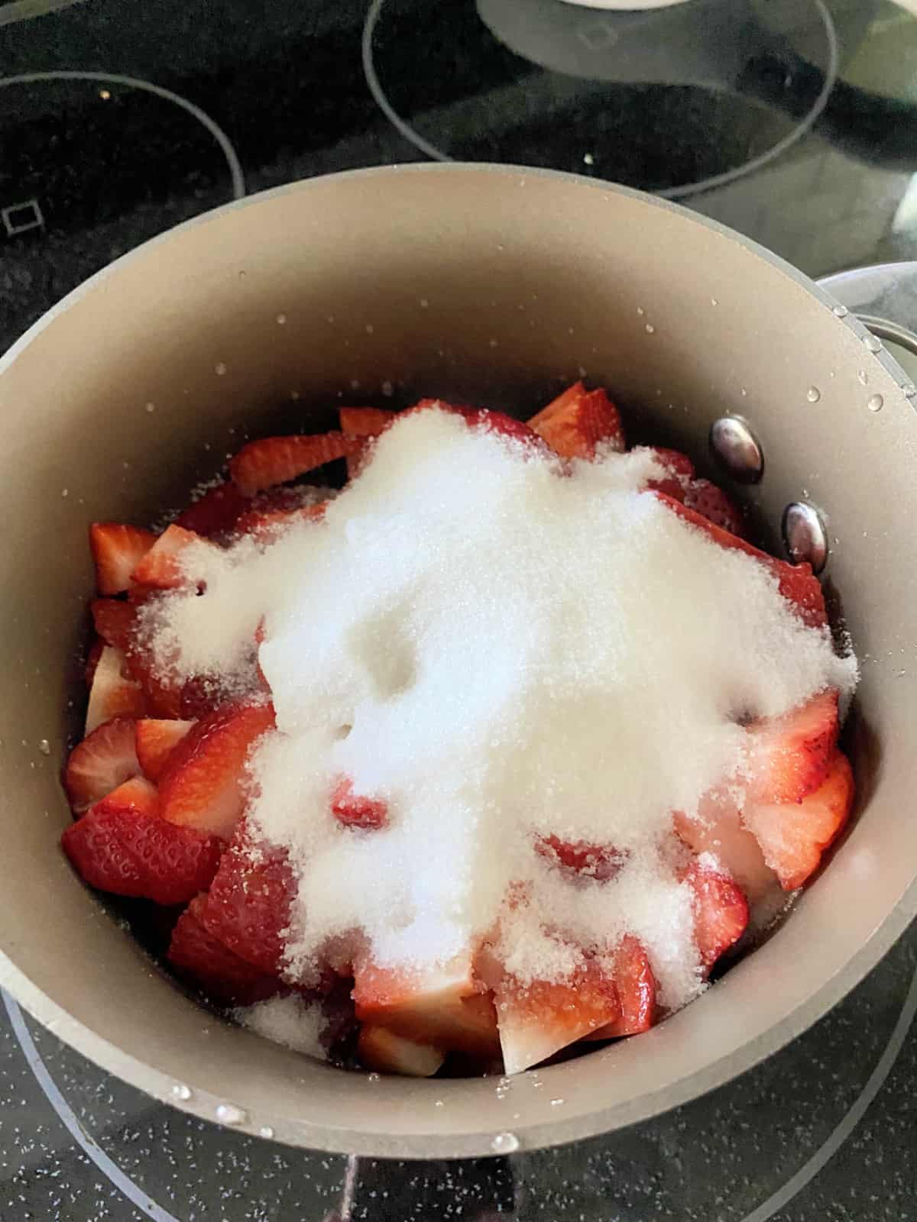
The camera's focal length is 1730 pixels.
- Camera distance of the red strawberry piece seen at (782, 571)?
A) 56.0 cm
B) 23.9 cm
C) 15.6 cm
D) 36.6 cm
- D
- Figure out the length of the red strawberry piece seen at (782, 571).
A) 9.7 cm
B) 4.5 cm
- B
- How far is the strawberry flesh seen at (802, 824) from me, looking through this camera?
A) 33.3 cm
B) 15.6 cm
- A
